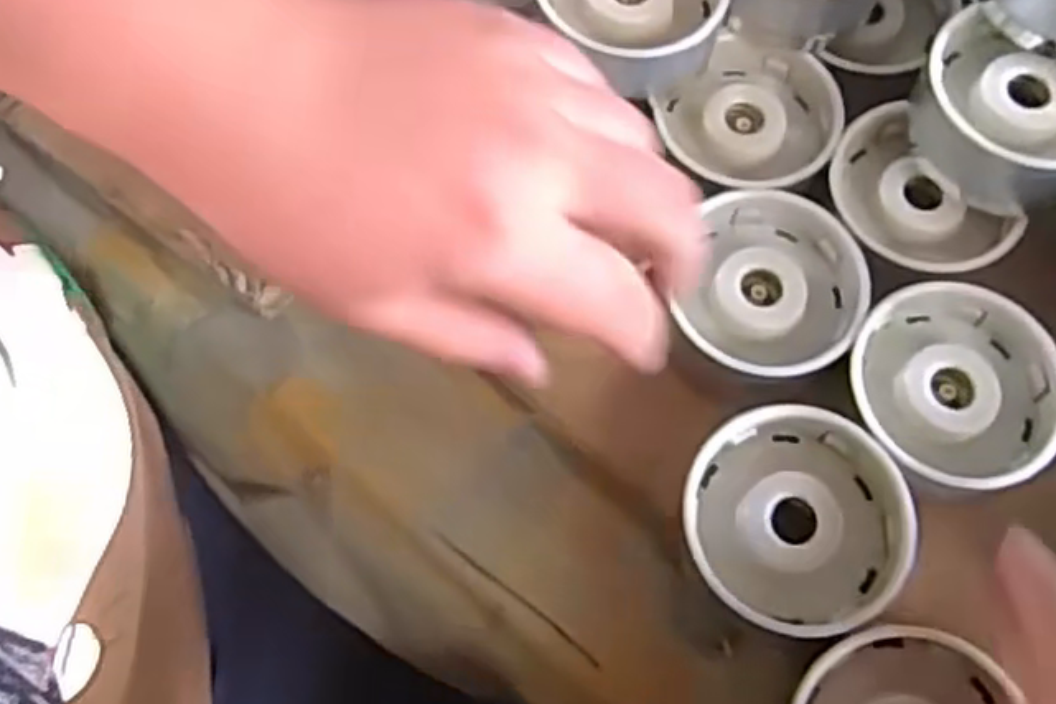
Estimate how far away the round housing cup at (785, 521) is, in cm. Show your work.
Edge pixels: (802, 405), (802, 641)
Actual span ~ 7.3 cm
Span in pixels = 641 - 405 = 236 px
Focal length ~ 1020 px
Depth = focal length * actual span / span in pixels = 1020 * 7.3 / 236 = 31.6 cm
